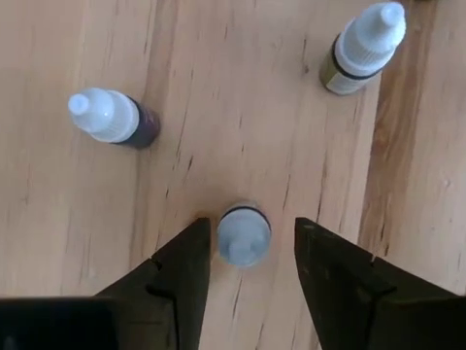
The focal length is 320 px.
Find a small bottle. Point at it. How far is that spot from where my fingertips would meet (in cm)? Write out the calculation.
Where the fingertips would meet: at (256, 229), depth ≈ 10.9 cm
Small bottle: at (366, 44), depth ≈ 9.0 cm
Forward = object depth − fingertip depth = 9.0 − 10.9 = -1.9 cm
Right of the fingertips ≈ 3.0 cm
Down from the fingertips ≈ -5.6 cm
Straight-line distance = √(forward² + right² + down²) = √((-1.9)² + 3.0² + (-5.6)²) = 6.6 cm
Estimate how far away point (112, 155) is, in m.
0.14
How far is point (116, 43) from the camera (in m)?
0.14
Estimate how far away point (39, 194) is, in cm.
14.2
